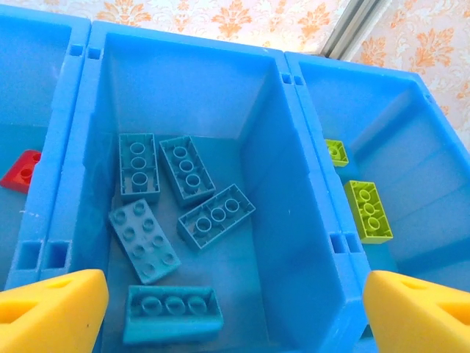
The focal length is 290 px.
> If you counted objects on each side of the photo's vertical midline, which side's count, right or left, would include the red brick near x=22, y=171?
left
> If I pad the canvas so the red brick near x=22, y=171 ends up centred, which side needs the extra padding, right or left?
left
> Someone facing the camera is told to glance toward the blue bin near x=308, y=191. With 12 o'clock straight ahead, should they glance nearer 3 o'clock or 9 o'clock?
9 o'clock
